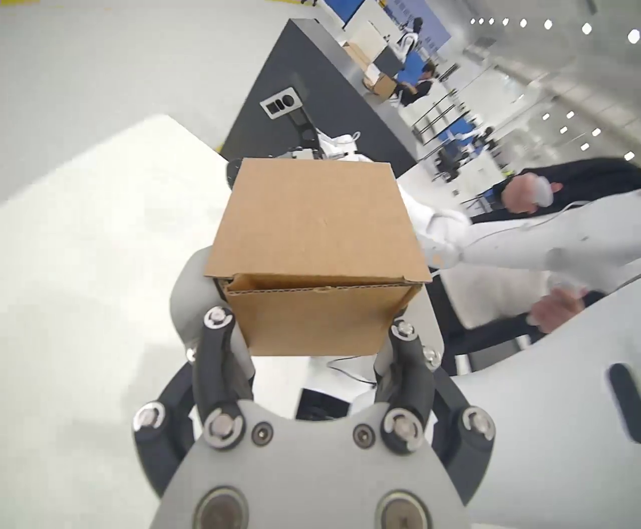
Q1. What's the carton at (316, 250)'s width? (in meters) A rough figure will do.
A1. 0.08 m

Q2. What's the depth of the carton at (316, 250) in this frame? (in meters) A rough figure will do.
A2. 0.09 m

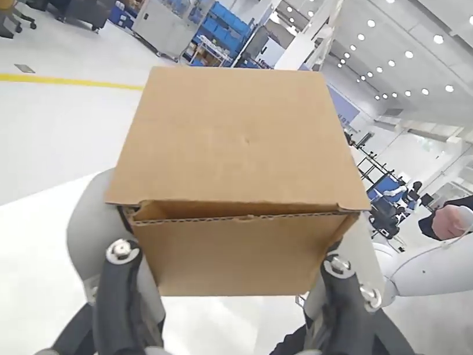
Q3. What's the brown carton at (241, 156)'s width? (in meters) A rough figure will do.
A3. 0.08 m

Q4. What's the depth of the brown carton at (241, 156) in this frame? (in meters) A rough figure will do.
A4. 0.10 m

